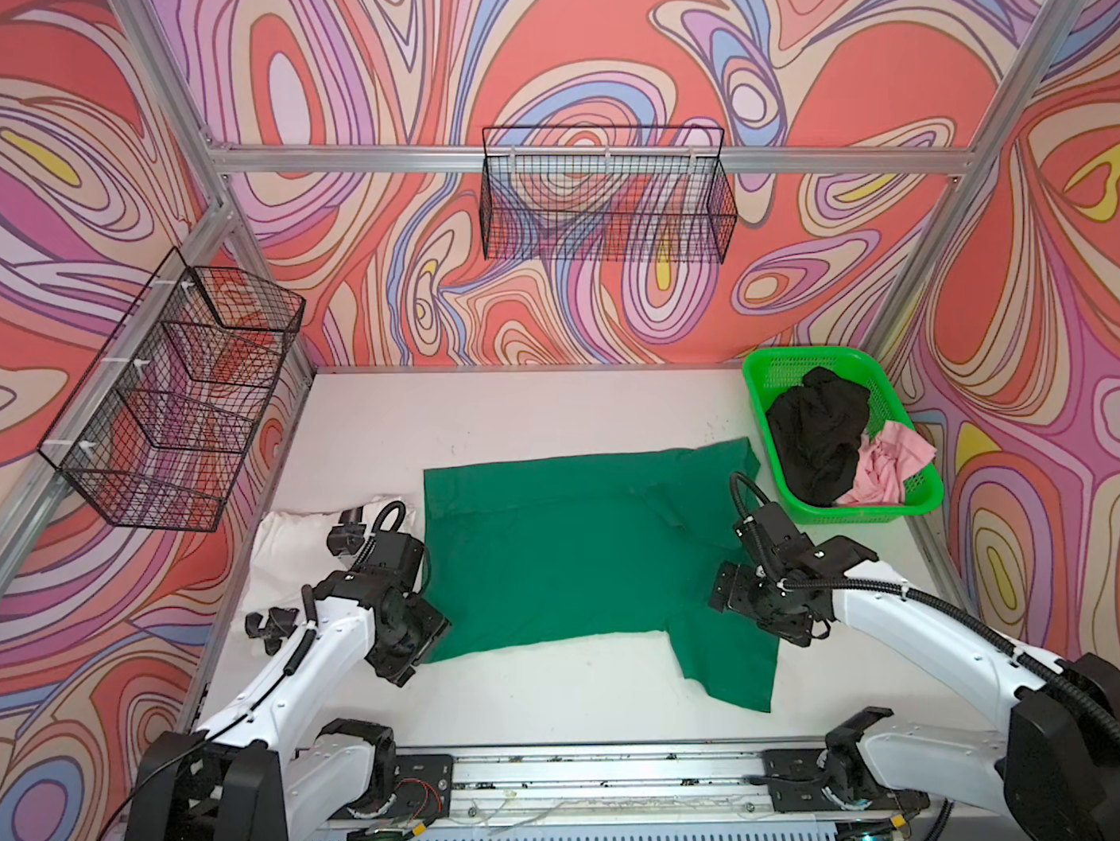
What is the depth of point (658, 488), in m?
1.041
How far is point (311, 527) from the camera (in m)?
0.954
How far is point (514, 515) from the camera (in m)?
1.005
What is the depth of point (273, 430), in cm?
114.9
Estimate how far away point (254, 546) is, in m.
0.907
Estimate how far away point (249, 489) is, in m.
1.058
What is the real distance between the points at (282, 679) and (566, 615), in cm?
48.1
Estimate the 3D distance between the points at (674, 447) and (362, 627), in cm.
68.7
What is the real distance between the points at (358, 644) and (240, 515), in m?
0.585
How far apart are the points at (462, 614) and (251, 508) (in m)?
0.463
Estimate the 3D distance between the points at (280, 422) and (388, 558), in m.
0.636
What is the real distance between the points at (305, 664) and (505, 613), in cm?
42.6
